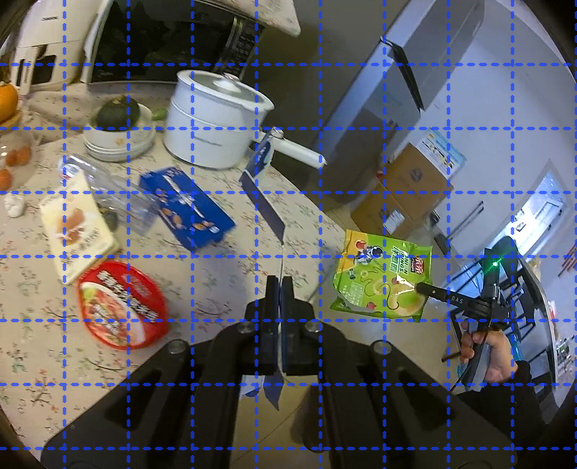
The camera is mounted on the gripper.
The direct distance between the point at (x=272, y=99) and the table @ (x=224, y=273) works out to 63.4 centimeters.
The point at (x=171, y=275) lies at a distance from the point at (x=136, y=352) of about 11.5 centimeters.
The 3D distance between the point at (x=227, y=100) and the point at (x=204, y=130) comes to 7.8 centimeters.
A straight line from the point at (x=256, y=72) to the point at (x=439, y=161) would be 91.6 centimeters long.
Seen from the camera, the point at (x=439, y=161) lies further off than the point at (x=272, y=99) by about 16.1 centimeters.
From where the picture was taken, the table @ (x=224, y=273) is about 30.6 centimeters away.
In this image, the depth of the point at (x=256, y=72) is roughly 69.4 centimeters.
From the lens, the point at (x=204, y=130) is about 36.5 centimeters away.
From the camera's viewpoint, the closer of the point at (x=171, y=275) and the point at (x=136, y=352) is the point at (x=136, y=352).
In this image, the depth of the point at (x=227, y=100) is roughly 31.8 centimeters.
